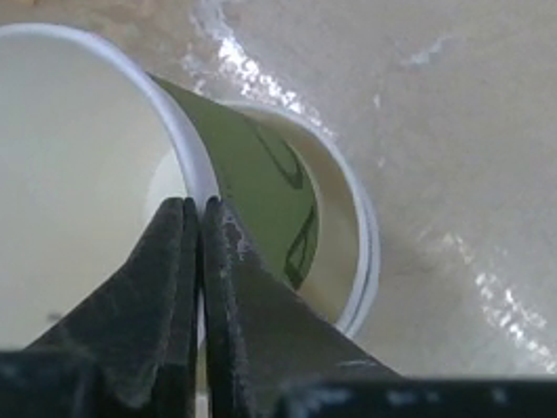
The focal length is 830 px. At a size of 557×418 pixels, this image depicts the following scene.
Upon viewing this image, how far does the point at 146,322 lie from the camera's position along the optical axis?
89mm

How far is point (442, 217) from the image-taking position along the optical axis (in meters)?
0.364

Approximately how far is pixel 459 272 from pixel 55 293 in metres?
0.194

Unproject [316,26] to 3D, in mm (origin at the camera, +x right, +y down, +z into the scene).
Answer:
(17, -85, 380)

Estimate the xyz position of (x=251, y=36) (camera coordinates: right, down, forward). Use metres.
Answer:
(-0.013, -0.082, 0.385)

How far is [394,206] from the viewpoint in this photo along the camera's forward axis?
36.8cm

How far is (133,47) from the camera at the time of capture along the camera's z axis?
0.395 metres

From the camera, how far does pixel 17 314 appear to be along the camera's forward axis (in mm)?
209

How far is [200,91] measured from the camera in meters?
0.387

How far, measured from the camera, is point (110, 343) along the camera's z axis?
0.083m

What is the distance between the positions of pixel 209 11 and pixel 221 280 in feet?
1.005

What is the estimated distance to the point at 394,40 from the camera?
14.72 inches

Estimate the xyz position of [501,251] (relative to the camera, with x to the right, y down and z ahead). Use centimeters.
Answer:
(9.3, 1.7, 35.9)

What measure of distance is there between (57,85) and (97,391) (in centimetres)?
16.4

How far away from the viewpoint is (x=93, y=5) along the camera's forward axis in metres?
0.401
